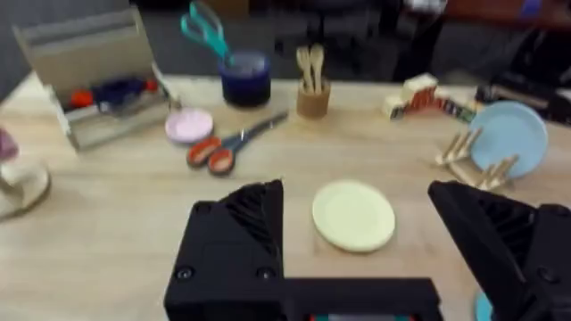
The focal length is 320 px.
Identify the one closer to the camera: the spot at [205, 144] or the spot at [84, 303].
1) the spot at [205, 144]
2) the spot at [84, 303]
Answer: 2)
Work out how far the spot at [198, 153] is from the camera's viewpoint.
1) 101.0 cm
2) 52.1 cm
Answer: 2)
What depth does the camera see the spot at [279, 83] at?
1) 69.0 cm
2) 31.9 cm
3) 149.2 cm
Answer: 1)
What's the range from the camera to the spot at [252, 92]?
1) 59.7 cm
2) 167.6 cm
3) 100.0 cm
4) 35.6 cm
Answer: 1)
please estimate depth for the spot at [107, 232]
1) 205.0 cm
2) 42.6 cm
3) 93.5 cm
Answer: 2)
